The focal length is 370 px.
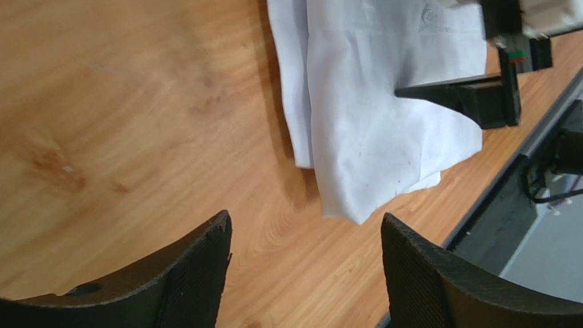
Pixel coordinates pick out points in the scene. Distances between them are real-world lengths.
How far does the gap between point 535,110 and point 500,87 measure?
0.384m

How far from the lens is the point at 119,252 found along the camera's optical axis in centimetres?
21.0

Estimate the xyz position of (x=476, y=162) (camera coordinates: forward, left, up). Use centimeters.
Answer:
(42.2, -21.6, 0.2)

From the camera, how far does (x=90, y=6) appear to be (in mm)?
185

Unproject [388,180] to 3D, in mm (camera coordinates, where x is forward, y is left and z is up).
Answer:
(277, -73, -13)

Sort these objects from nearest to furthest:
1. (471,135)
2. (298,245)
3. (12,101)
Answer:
1. (12,101)
2. (298,245)
3. (471,135)

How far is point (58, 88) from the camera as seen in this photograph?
18.3 cm

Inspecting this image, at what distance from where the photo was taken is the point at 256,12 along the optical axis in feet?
0.774

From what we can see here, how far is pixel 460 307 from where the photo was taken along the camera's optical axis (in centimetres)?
7.0

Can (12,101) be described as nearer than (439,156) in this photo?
Yes

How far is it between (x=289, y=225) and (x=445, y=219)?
213 millimetres

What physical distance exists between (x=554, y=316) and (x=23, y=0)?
218 millimetres

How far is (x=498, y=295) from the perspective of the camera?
69 mm

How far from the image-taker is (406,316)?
10.7cm

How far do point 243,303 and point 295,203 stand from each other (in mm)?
81

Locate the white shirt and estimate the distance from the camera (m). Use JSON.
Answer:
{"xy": [383, 119], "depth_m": 0.278}

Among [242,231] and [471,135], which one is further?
[471,135]

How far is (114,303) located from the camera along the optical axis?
0.061 meters
